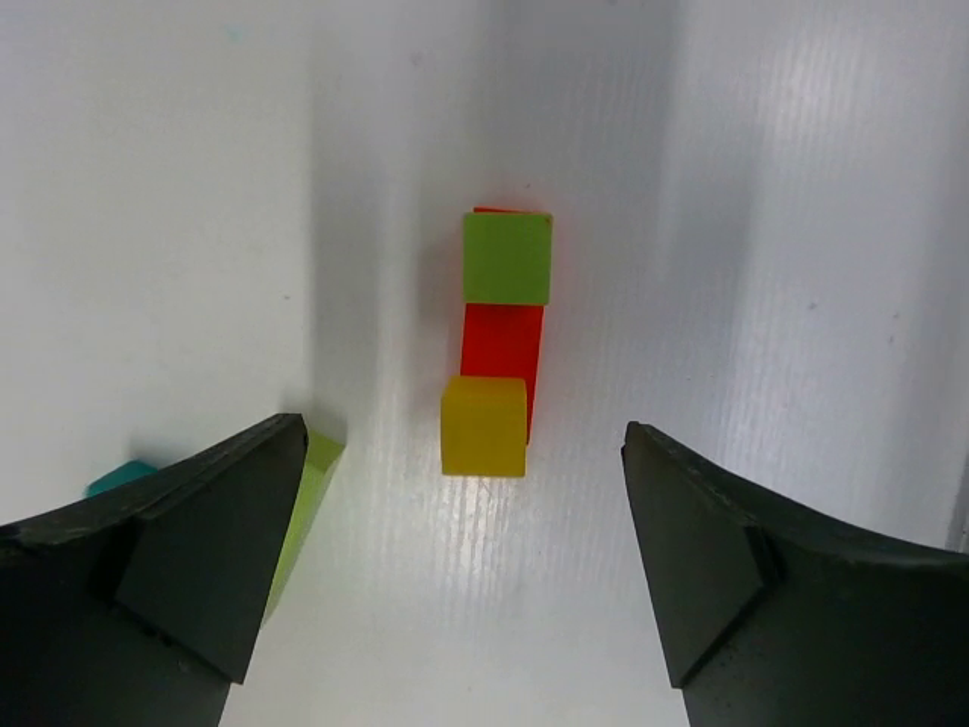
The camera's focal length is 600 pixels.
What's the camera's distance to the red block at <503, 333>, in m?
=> I'd estimate 0.190 m.
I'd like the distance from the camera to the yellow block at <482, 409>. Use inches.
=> It's 6.7 in away.
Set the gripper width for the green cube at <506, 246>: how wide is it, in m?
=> The green cube at <506, 246>: about 0.023 m.
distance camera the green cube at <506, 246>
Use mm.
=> I'd say 160 mm.
